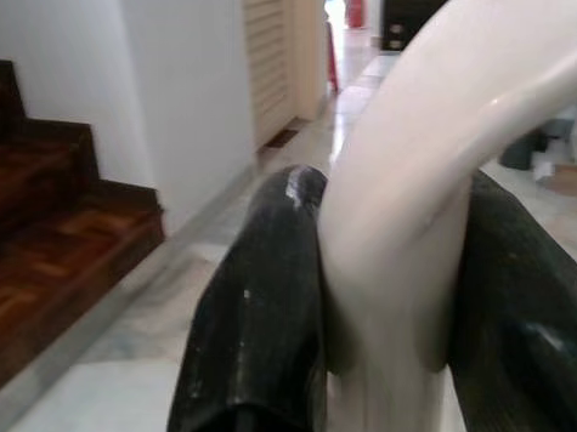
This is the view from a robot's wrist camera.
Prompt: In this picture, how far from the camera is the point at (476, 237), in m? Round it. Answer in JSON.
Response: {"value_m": 0.07}

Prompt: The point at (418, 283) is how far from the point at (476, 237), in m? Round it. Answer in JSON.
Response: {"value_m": 0.01}

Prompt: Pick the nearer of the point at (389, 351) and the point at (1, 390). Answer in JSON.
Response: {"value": "point at (389, 351)"}

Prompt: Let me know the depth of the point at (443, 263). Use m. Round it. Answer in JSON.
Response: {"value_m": 0.06}

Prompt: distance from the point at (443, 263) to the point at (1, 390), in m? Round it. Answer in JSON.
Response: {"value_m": 1.11}

